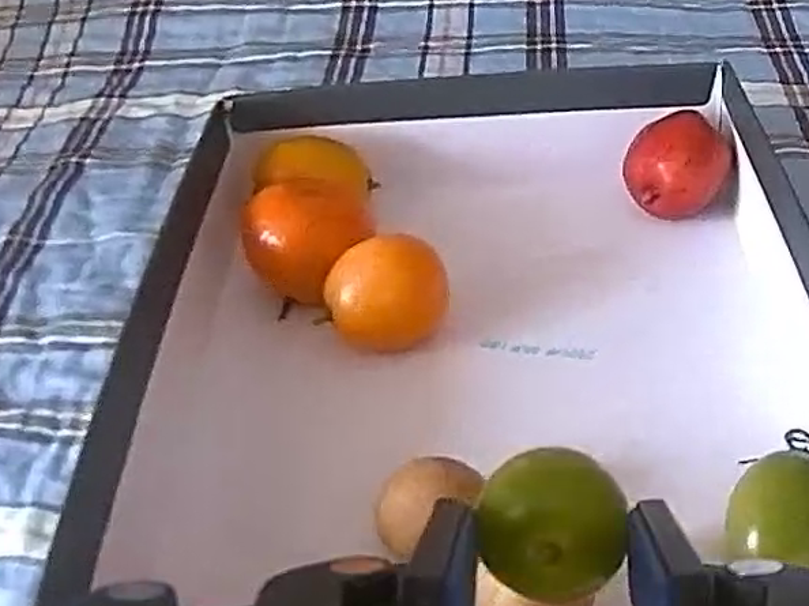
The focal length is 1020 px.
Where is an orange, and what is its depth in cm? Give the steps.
Position in the image: (387, 292)
Edges: (333, 315), (444, 270)
Span in pixels = √((444 - 333)² + (315 - 270)²) = 120 px
Physical span ≈ 3.2 cm
Depth = focal length · physical span / span in pixels = 1020 · 3.2 / 120 = 27.2 cm
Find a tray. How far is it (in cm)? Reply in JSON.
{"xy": [243, 445], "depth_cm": 25.8}
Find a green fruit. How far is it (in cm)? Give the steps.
Position in the image: (553, 512)
Edges: (550, 448), (550, 602)
Span in pixels = 602 - 448 = 154 px
Physical span ≈ 2.2 cm
Depth = focal length · physical span / span in pixels = 1020 · 2.2 / 154 = 14.6 cm
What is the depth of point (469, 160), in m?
0.336
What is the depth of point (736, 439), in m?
0.252
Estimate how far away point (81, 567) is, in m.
0.189
